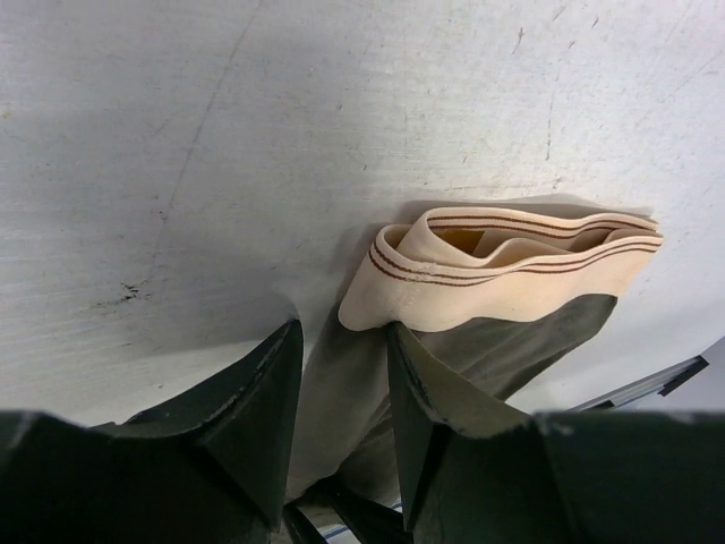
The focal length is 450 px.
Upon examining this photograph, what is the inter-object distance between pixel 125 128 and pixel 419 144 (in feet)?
0.222

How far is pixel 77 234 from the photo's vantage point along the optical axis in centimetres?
9.2

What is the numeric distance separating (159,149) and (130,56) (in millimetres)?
18

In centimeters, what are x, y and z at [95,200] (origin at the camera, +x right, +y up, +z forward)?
(-5.3, 1.5, 8.8)

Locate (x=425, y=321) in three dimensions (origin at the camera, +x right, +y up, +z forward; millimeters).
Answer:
(24, -16, 163)

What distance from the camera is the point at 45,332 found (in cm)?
10.7

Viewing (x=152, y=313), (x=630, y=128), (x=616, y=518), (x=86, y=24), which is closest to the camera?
(x=616, y=518)

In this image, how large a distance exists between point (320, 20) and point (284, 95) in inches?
0.60

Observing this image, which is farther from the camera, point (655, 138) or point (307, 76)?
point (655, 138)

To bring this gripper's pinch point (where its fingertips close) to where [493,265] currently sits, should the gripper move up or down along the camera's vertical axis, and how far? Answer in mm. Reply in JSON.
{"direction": "up", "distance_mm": 21}

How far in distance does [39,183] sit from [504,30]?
10.1 centimetres

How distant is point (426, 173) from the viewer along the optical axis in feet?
0.405

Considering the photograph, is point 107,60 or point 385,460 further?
point 385,460

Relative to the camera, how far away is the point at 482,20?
0.314 ft

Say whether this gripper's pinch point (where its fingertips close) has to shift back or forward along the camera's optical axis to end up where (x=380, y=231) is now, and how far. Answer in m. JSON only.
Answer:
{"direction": "back", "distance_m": 0.020}

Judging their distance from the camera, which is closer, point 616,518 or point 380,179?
point 616,518

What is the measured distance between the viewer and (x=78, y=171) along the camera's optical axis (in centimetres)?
8.3

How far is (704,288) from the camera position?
13.99 inches

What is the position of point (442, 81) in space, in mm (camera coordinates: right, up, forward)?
(19, 45, 103)

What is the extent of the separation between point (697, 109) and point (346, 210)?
13.7cm

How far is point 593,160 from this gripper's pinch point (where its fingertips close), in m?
0.104

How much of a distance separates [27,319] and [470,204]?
12.4 centimetres

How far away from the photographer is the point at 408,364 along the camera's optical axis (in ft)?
0.337

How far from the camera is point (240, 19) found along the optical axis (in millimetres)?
76

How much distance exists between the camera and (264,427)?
0.091 meters

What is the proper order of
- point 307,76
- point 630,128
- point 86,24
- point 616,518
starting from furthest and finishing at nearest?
point 630,128, point 307,76, point 86,24, point 616,518

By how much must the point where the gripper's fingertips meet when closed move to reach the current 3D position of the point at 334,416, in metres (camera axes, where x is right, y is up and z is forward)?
(-0.006, -0.045, 0.049)
